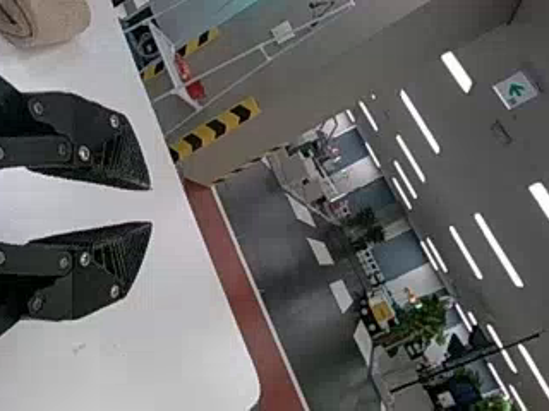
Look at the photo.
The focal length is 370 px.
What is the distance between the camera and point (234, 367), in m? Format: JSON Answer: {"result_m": 0.54}
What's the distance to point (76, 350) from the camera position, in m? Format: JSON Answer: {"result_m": 0.32}
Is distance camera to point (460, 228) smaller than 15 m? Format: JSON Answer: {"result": true}
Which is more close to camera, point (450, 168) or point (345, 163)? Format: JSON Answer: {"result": "point (450, 168)"}
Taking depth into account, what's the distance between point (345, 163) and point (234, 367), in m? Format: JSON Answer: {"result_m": 11.31}
